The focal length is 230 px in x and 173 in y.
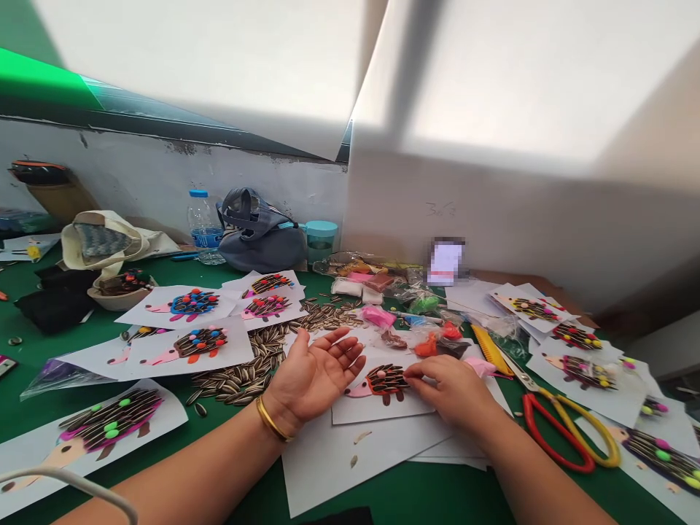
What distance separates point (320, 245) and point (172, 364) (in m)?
0.383

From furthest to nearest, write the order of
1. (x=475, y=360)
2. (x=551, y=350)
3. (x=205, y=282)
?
(x=205, y=282), (x=551, y=350), (x=475, y=360)

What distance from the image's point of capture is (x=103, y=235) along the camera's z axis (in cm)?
55.7

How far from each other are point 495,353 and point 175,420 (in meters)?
0.490

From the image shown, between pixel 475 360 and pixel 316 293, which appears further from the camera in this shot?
pixel 316 293

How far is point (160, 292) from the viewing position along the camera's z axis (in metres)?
0.441

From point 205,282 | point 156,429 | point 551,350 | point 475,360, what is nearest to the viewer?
point 156,429

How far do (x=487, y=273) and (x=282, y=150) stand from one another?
0.637m

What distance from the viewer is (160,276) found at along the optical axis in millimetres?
595

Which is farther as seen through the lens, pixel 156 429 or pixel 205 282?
pixel 205 282

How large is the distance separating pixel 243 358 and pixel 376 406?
218 mm

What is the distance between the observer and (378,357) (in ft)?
1.310

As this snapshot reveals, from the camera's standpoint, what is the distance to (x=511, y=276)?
61.7cm

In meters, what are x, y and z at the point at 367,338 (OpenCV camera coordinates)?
(0.034, 0.190, 0.431)

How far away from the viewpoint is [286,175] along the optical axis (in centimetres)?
52.7

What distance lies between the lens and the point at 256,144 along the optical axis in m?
0.483

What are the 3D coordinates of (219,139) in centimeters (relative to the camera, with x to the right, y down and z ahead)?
(-25.5, -32.1, 48.3)

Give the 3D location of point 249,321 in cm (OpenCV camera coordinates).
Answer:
(-17.9, 14.3, 42.7)

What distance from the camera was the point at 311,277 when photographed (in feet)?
1.999

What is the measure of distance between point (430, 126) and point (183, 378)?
675 millimetres

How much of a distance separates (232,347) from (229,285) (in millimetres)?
178

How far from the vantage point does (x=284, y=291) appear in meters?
0.497

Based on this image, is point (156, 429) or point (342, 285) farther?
point (342, 285)
